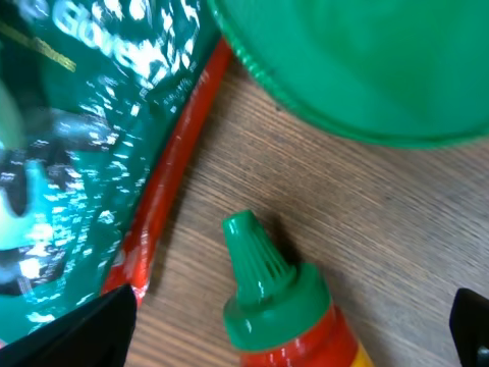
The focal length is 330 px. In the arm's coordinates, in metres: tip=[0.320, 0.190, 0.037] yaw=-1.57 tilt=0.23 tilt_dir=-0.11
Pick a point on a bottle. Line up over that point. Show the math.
Bottle: at (288, 330)
Going straight down, the gripper lands at: (291, 271)
Gap right in the picture ≈ -0.001 m
Gap up in the picture ≈ -0.015 m
Picture right, in the arm's axes = (cos(yaw), sin(yaw)) = (cos(-1.57), sin(-1.57)) = (0.001, -1.000)
Picture up, in the arm's axes = (-sin(yaw), cos(yaw)) = (1.000, 0.001)
Move = gap right × picture right + gap up × picture up = -0.001 × (0.001, -1.000) + (-0.015) × (1.000, 0.001) = (-0.015, 0.001) m
Target = tip + move = (0.320, 0.190) + (-0.015, 0.001) = (0.305, 0.191) m
Distance to move = √((-0.015)² + 0.001²) = 0.015 m
Lined up before moving (within 0.02 m)? 0.015 < 0.02, so yes
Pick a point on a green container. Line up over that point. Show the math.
Green container: at (403, 72)
Going straight down, the gripper lands at: (291, 271)
Gap right in the picture ≈ 0.044 m
Gap up in the picture ≈ 0.070 m
Picture right, in the arm's axes = (cos(yaw), sin(yaw)) = (cos(-1.57), sin(-1.57)) = (0.001, -1.000)
Picture up, in the arm's axes = (-sin(yaw), cos(yaw)) = (1.000, 0.001)
Move = gap right × picture right + gap up × picture up = 0.044 × (0.001, -1.000) + 0.070 × (1.000, 0.001) = (0.070, -0.044) m
Target = tip + move = (0.320, 0.190) + (0.070, -0.044) = (0.390, 0.146) m
Distance to move = √(0.070² + (-0.044)²) = 0.083 m
Lined up before moving (within 0.02 m)? 0.083 ≥ 0.02, so no
